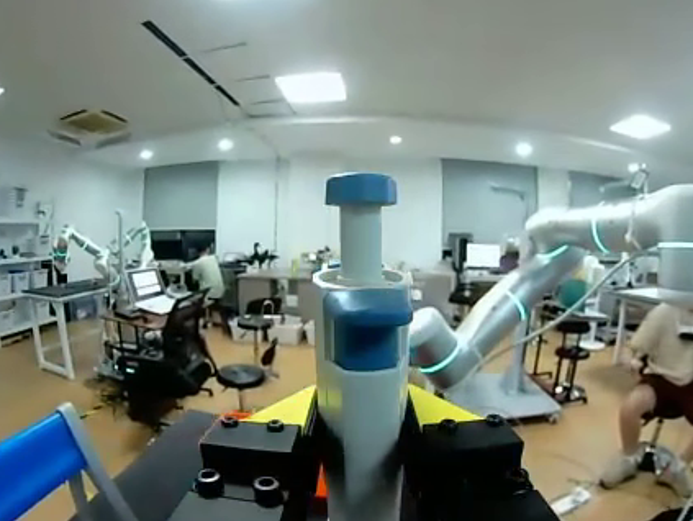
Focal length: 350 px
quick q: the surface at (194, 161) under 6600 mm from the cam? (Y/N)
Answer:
Y
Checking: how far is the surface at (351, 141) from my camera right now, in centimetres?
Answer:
456
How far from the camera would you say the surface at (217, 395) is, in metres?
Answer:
2.42
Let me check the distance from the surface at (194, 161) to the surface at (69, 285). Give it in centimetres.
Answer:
315
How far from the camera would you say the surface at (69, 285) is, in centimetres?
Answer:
259
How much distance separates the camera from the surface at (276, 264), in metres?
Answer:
5.03
